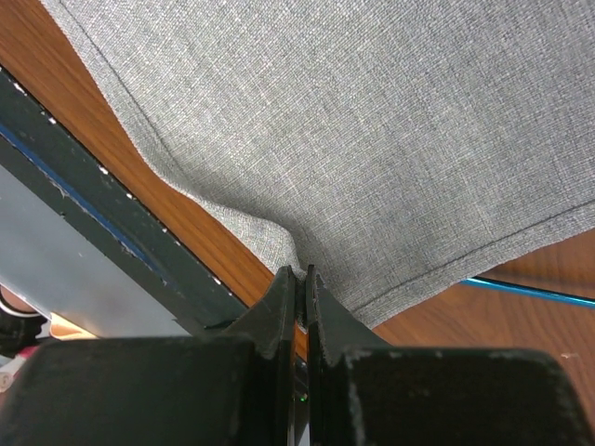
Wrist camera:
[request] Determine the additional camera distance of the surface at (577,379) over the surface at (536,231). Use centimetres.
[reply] 5.5
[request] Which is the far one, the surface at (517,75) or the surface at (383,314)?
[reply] surface at (383,314)
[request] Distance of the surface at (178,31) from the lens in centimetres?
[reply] 14.7
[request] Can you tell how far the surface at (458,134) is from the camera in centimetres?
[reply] 13.2
